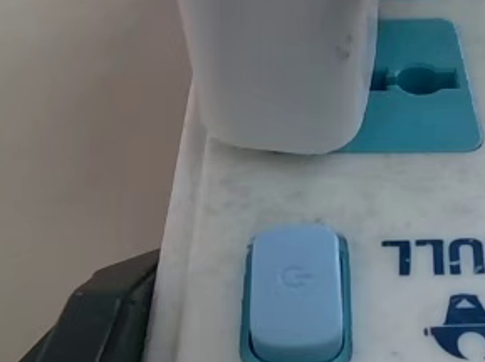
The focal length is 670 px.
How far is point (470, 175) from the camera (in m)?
0.095
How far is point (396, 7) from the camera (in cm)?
11.6
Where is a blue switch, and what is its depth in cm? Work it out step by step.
Pixel: (297, 268)
Edge pixels: (245, 299), (348, 299)
Span in pixels = 348 − 245 = 103 px
Real span ≈ 1.2 cm
Distance = focal length × real span / span in pixels = 670 × 1.2 / 103 = 7.8 cm
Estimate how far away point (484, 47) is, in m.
0.111
